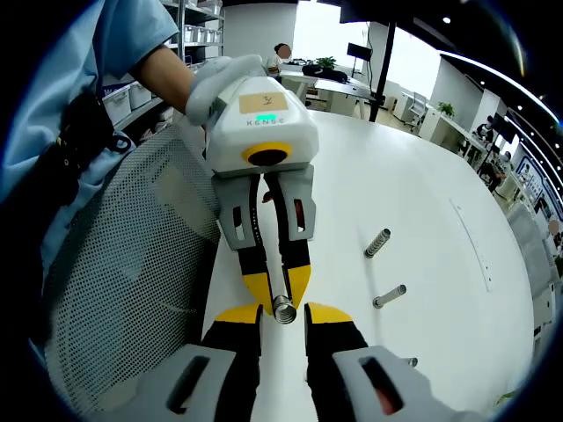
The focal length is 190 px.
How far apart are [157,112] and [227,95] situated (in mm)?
1828

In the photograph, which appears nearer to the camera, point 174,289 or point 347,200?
point 174,289

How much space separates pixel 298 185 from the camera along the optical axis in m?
0.149

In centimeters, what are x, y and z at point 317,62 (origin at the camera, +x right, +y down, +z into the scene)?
(48.7, -234.6, 205.4)

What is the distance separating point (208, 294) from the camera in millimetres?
201

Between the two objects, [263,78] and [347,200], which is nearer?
[263,78]

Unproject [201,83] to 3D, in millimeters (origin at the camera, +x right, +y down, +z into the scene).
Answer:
(-46, -73, 74)

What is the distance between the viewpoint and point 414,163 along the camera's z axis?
474mm

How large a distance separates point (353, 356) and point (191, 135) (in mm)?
301

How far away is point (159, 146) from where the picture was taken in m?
0.187

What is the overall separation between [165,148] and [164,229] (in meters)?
0.106

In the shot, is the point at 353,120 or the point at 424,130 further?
the point at 424,130

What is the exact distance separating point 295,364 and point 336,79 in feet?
7.395

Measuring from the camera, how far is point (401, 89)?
2.978 m

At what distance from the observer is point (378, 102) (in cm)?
70.8

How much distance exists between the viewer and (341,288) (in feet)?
0.726

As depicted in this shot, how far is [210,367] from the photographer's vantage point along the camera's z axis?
45mm

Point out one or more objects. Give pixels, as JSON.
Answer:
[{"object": "mesh chair", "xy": [132, 264]}]
